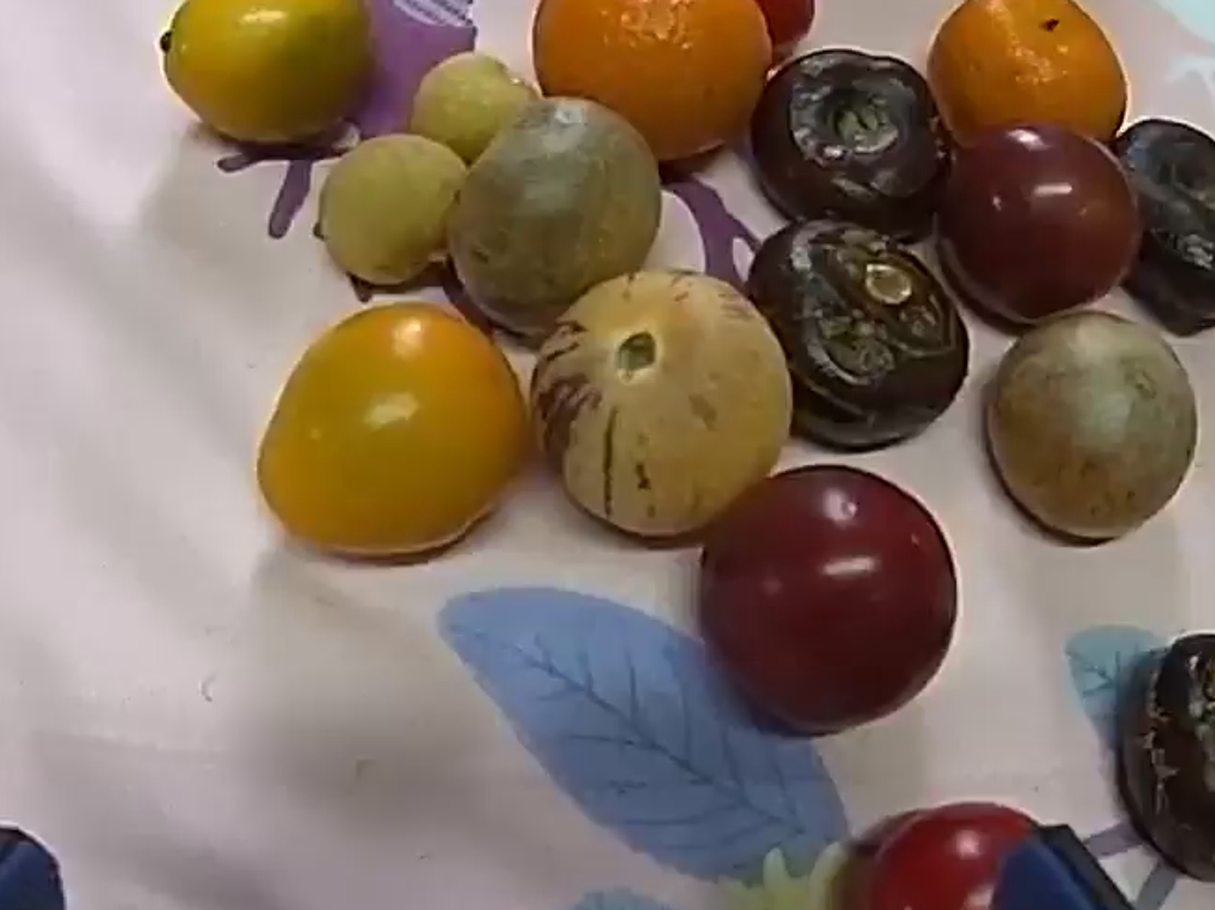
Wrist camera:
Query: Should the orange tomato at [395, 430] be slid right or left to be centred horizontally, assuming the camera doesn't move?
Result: right
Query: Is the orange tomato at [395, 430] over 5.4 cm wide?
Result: no
